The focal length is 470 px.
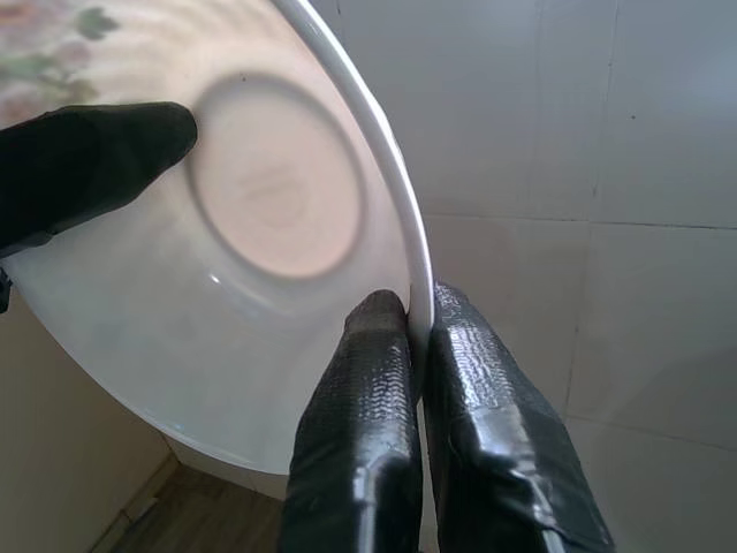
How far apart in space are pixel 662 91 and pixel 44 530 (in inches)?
43.21

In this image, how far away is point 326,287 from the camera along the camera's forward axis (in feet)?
0.521

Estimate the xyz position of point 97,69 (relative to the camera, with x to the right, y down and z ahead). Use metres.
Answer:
(-0.080, -0.059, 0.136)

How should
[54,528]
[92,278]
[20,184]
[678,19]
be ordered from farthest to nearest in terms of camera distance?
[54,528] > [678,19] > [92,278] > [20,184]

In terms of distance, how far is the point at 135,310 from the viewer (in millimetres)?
169

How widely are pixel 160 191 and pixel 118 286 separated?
0.122ft

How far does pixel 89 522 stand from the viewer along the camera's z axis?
0.889 metres

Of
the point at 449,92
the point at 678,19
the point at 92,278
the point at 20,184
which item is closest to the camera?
the point at 20,184

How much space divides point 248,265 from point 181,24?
79mm

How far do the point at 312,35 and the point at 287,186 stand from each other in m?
0.087

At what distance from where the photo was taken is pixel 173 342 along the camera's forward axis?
171 mm

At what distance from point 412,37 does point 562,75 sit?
11.0 cm

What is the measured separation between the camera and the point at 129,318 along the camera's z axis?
168 millimetres

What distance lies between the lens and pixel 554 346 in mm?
451

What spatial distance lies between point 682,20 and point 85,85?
0.318 meters

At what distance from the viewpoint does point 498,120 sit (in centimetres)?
35.1

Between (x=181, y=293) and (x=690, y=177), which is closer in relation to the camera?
(x=181, y=293)

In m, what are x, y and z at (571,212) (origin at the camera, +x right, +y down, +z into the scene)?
(0.161, -0.047, 0.369)

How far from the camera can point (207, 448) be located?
160mm

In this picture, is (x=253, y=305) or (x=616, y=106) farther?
(x=616, y=106)

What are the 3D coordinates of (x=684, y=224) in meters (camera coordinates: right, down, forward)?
(0.232, -0.035, 0.340)

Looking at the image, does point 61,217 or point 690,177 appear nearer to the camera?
point 61,217

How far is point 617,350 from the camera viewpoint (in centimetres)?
42.4
